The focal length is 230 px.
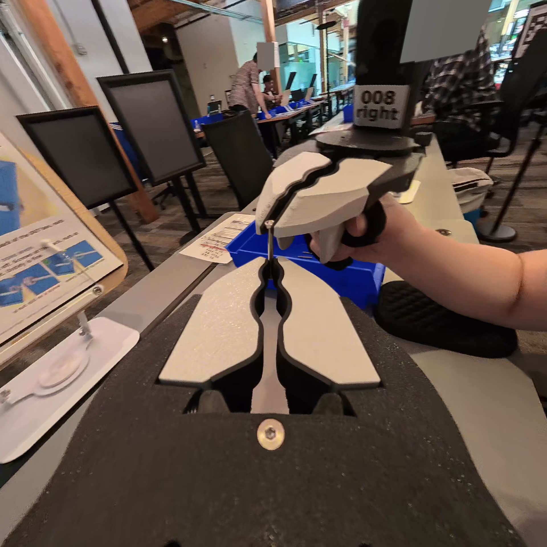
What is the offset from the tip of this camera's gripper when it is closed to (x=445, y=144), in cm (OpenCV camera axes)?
(121.1, -90.5, 147.4)

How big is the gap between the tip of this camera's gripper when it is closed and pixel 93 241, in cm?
36.2

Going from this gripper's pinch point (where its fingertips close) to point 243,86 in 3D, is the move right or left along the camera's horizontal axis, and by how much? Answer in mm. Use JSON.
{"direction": "left", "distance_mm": 446}

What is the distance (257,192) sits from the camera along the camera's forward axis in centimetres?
133.3

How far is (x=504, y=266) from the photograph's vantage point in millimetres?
277

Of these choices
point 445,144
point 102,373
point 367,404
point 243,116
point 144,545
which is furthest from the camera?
point 445,144

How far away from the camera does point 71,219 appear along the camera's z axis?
0.348 meters

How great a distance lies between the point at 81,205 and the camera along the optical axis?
1.185 ft

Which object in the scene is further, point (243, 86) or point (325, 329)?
point (243, 86)

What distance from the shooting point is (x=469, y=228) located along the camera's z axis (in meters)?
0.559

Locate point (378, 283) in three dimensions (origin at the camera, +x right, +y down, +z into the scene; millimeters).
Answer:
(176, 17, 384)

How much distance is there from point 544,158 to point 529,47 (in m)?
1.542

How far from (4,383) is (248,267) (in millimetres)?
2057

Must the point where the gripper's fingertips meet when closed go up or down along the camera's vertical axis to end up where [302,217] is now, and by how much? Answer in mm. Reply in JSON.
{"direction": "up", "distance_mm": 20}

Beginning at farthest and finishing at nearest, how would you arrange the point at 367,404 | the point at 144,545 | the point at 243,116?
the point at 243,116 > the point at 367,404 > the point at 144,545

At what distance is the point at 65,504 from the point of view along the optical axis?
0.042 meters

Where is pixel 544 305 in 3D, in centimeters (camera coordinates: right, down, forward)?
(29.9, 3.5, 25.3)

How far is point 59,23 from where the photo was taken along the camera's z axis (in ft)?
11.037

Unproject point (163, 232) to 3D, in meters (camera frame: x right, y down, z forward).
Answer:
(-1.291, -0.483, 2.691)

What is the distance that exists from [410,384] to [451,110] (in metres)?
2.196

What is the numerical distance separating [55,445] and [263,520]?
45.0 centimetres

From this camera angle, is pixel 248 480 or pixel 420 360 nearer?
pixel 248 480

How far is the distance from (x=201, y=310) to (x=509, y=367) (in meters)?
0.418

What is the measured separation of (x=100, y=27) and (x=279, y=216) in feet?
20.407

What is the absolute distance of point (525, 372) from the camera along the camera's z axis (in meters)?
0.297

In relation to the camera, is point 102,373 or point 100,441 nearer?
point 100,441

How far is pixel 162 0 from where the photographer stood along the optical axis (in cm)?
492.6
